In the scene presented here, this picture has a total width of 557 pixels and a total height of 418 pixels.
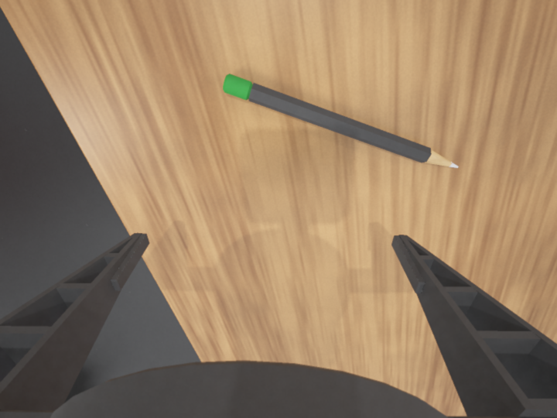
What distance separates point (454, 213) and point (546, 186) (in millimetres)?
45

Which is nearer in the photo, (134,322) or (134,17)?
(134,17)

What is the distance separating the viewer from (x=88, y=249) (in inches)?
48.05

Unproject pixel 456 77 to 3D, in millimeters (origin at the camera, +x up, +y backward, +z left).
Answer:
(56, -121, -76)

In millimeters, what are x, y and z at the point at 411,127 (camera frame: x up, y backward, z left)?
(38, -133, -62)

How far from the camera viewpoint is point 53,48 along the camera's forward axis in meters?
0.119

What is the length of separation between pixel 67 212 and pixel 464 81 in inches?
53.33

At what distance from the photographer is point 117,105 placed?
130 millimetres

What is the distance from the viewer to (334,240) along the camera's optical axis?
6.58 inches

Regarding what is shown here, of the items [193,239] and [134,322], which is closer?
[193,239]

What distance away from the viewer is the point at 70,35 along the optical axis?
4.58 inches

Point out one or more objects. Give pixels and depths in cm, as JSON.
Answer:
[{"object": "pencil", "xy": [330, 121], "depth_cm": 12.5}]

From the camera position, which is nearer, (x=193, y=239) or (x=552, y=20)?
(x=552, y=20)

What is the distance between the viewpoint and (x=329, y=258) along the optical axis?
175 mm

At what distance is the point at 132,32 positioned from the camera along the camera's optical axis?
0.115 m

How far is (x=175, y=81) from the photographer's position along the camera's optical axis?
0.125 metres

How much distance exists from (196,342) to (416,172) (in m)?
0.196

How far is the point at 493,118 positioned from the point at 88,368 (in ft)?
7.259
